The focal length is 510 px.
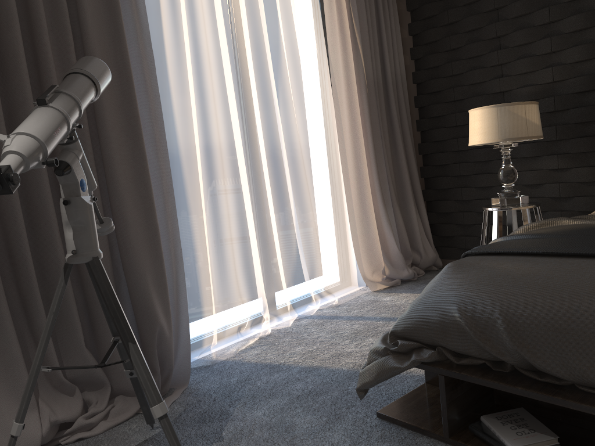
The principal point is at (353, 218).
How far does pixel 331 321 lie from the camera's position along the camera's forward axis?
10.5ft

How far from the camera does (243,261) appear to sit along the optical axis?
296cm

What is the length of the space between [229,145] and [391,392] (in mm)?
1608

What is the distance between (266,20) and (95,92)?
176 cm

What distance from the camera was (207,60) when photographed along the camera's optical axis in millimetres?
2748

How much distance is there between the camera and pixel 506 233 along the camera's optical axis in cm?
394

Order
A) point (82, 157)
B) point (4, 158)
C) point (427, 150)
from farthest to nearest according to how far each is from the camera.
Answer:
point (427, 150) → point (82, 157) → point (4, 158)

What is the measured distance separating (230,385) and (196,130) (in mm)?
1291

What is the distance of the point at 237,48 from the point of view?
2.92 meters

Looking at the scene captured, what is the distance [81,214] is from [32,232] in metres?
0.64

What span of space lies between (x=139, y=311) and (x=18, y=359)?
0.46 metres

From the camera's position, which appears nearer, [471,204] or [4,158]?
[4,158]

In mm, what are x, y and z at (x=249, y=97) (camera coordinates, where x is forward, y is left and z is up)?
(2964, 603, 700)

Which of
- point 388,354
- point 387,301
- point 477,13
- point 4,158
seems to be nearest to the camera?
point 4,158

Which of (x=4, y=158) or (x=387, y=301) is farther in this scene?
(x=387, y=301)

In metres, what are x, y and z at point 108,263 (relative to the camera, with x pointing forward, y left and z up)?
(2.16, 1.04, -0.19)

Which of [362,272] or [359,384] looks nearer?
[359,384]

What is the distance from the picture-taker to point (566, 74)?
3.44 metres

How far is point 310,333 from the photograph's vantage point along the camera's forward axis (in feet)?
9.88

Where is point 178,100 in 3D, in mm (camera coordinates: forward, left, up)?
(2621, 900, 604)

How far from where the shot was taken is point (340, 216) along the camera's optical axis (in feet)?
12.2

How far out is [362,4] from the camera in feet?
12.8

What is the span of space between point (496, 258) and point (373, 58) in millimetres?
2616
